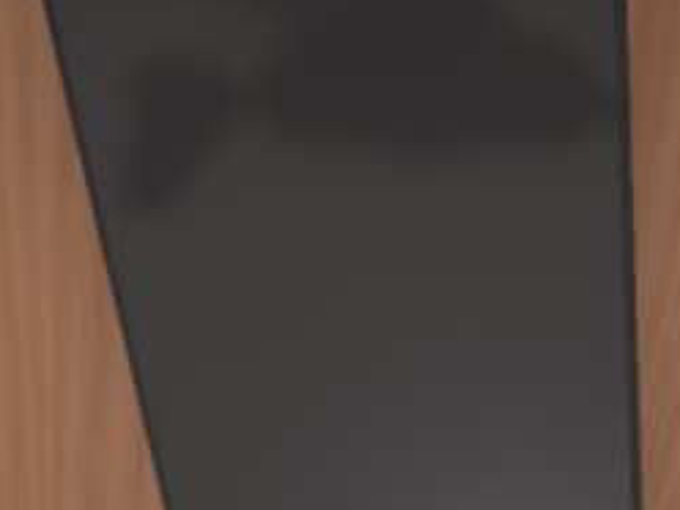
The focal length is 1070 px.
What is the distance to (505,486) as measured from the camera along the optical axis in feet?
0.547

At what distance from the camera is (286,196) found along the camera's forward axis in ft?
0.496

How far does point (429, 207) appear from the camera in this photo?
15.1cm

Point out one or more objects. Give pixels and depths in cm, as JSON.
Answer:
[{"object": "phone", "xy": [363, 217], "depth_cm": 15.2}]

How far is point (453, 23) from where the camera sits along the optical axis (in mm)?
142

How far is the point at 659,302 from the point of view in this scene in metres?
0.163
